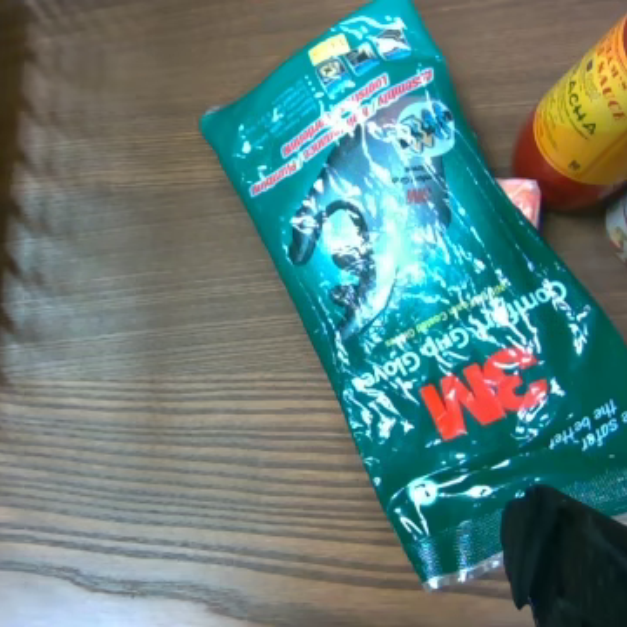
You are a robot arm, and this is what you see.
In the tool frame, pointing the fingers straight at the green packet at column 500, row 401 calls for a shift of 12cm right and 8cm down.
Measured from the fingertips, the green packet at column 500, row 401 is 21cm away.
